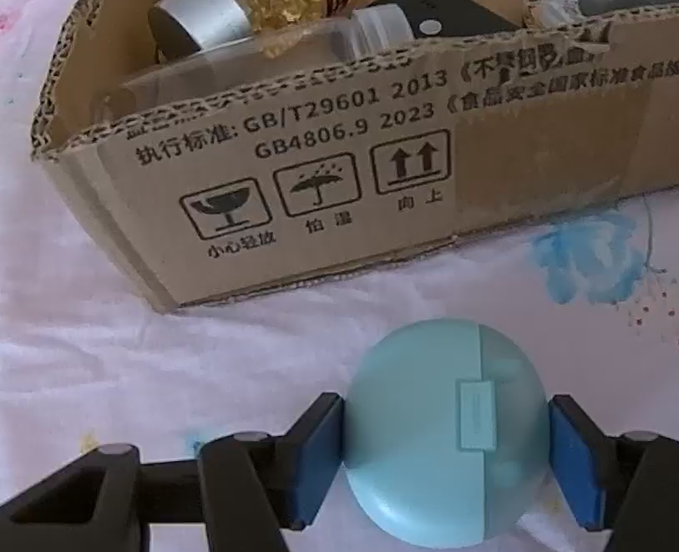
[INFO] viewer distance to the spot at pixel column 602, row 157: 6 inches
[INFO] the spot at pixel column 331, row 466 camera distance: 5 inches
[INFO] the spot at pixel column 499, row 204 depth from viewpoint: 7 inches
